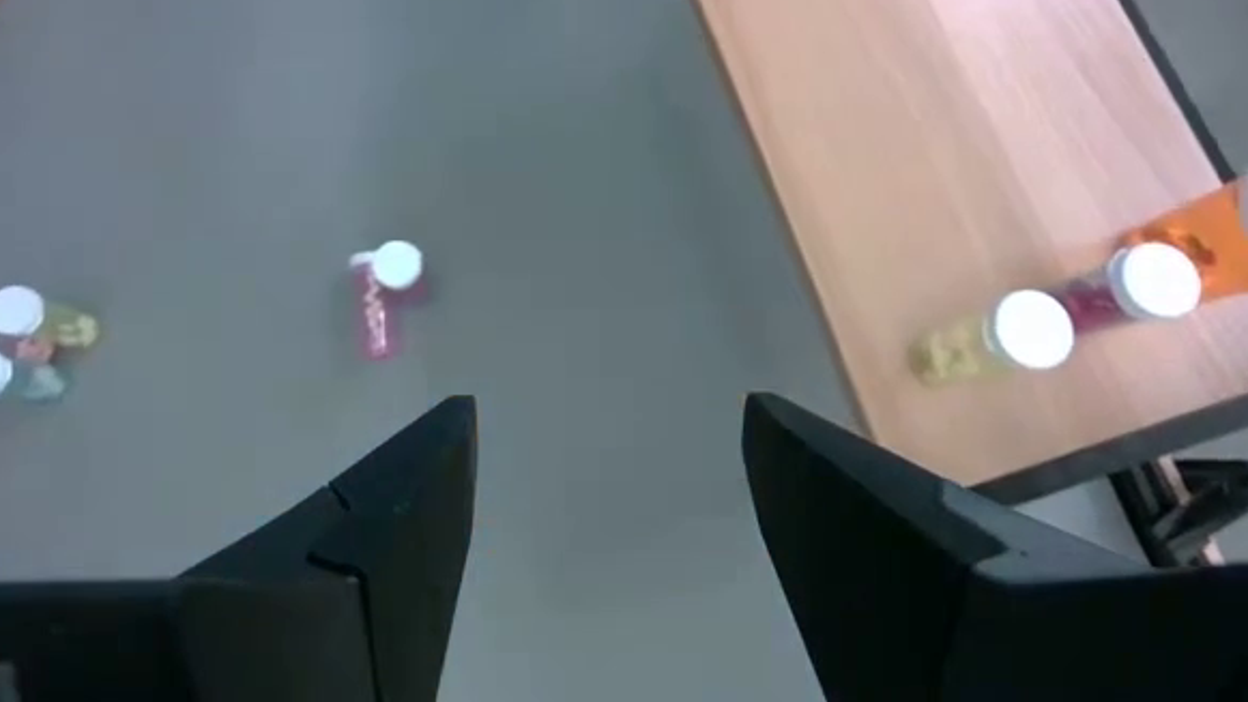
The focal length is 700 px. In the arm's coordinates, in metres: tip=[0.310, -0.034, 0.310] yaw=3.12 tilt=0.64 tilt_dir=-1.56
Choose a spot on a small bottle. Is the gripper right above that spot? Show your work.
Small bottle: at (1017, 338)
Going straight down, the gripper lands at: (591, 496)
Offset right in the image ~ 0.137 m
Offset up in the image ~ 0.043 m
Image right, in the arm's axes = (cos(yaw), sin(yaw)) = (cos(3.12), sin(3.12)) = (-1.000, 0.022)
Image up, in the arm's axes = (-sin(yaw), cos(yaw)) = (-0.022, -1.000)
Move = offset right * image right + offset up * image up = 0.137 * (-1.000, 0.022) + 0.043 * (-0.022, -1.000) = (-0.138, -0.040) m
New position = tip + move = (0.310, -0.034) + (-0.138, -0.040) = (0.172, -0.074) m
Distance to move = sqrt((-0.138)**2 + (-0.040)**2) = 0.144 m
Lined up (within 0.02 m)? 0.144 >= 0.02, so no
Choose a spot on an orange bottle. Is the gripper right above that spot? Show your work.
Orange bottle: at (1201, 228)
Going straight down, the gripper lands at: (591, 496)
Offset right in the image ~ 0.227 m
Offset up in the image ~ 0.091 m
Image right, in the arm's axes = (cos(yaw), sin(yaw)) = (cos(3.12), sin(3.12)) = (-1.000, 0.022)
Image up, in the arm's axes = (-sin(yaw), cos(yaw)) = (-0.022, -1.000)
Move = offset right * image right + offset up * image up = 0.227 * (-1.000, 0.022) + 0.091 * (-0.022, -1.000) = (-0.229, -0.086) m
New position = tip + move = (0.310, -0.034) + (-0.229, -0.086) = (0.081, -0.120) m
Distance to move = sqrt((-0.229)**2 + (-0.086)**2) = 0.245 m
Lined up (within 0.02 m)? 0.245 >= 0.02, so no
